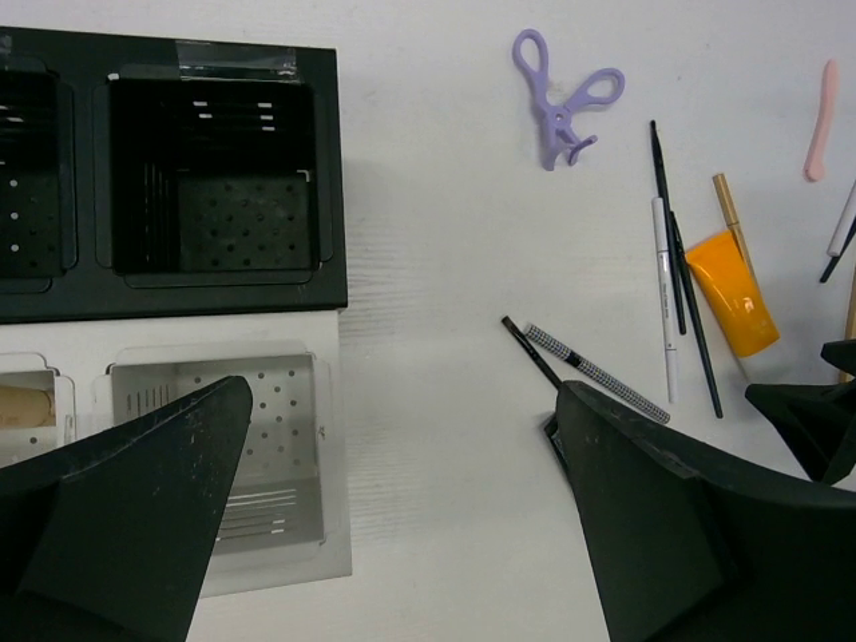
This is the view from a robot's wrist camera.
Which side of the gripper, from the camera's view, would a correct description put the orange tube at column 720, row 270 on, right or left? Right.
Turned upside down, would this picture show the orange tube on the gripper's right? No.
